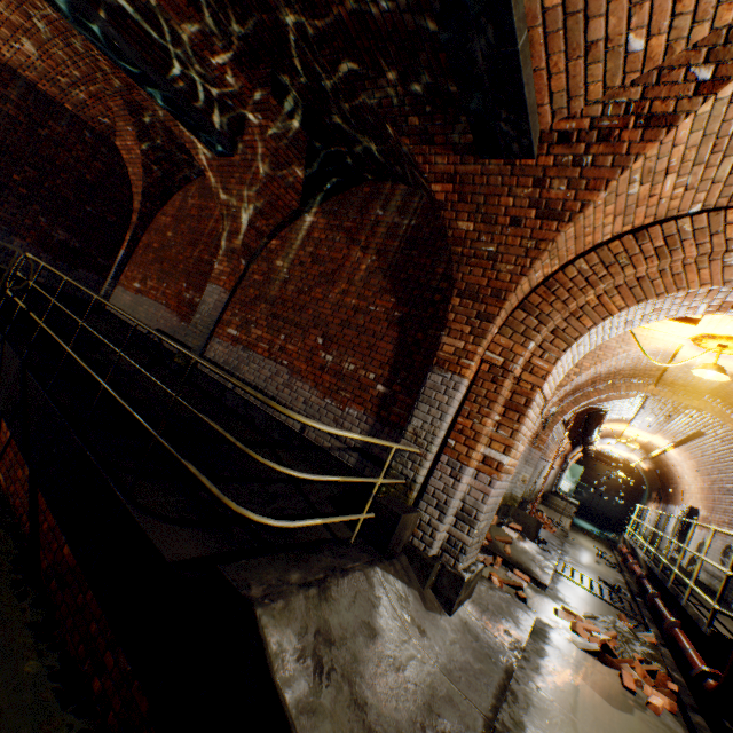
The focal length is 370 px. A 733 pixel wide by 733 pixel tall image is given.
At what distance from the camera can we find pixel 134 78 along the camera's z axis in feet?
17.2

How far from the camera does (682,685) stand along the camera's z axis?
15.7 ft

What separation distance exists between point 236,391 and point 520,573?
5883 mm

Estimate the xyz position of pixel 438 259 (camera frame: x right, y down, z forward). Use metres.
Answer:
(0.96, -1.44, 4.93)

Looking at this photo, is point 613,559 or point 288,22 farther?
point 613,559

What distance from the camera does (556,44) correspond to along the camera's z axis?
2.60m

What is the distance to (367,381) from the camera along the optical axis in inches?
195

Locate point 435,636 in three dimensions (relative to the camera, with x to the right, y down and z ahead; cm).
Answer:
(61, 236, 321)

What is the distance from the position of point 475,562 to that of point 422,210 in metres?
4.69

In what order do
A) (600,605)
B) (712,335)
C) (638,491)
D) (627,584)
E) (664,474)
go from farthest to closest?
(638,491) > (664,474) > (627,584) > (600,605) > (712,335)

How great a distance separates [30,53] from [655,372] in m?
13.8

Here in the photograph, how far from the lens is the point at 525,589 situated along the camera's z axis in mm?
6023

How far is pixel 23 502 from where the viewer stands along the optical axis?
13.3 feet

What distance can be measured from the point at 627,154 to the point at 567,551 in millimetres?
11441

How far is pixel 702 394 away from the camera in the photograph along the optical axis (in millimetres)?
7684

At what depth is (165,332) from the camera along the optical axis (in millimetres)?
7805

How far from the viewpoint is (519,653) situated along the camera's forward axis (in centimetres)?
372

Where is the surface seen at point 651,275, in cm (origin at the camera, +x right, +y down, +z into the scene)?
(284, -91, 365)

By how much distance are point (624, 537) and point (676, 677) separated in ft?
37.3

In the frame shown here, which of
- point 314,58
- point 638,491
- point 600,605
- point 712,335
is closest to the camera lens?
point 314,58

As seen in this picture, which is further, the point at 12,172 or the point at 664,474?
the point at 664,474

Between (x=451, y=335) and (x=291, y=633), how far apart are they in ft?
10.5

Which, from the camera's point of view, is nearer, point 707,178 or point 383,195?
point 707,178
